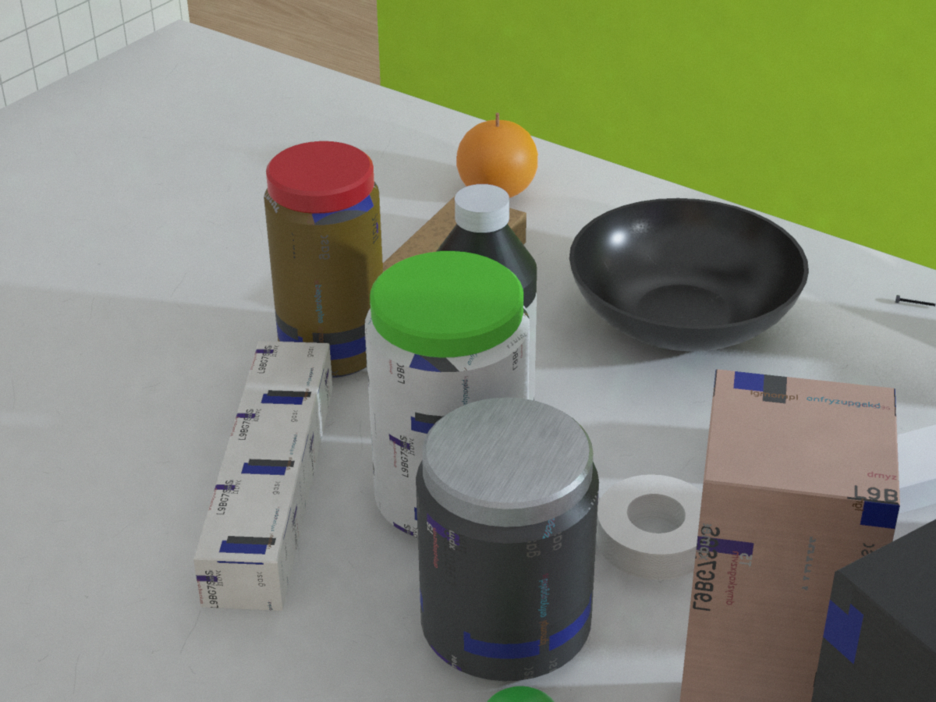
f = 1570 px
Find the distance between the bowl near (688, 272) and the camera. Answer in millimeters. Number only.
1071
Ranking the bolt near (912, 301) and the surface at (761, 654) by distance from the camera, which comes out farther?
bolt near (912, 301)
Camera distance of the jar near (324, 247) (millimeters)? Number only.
925
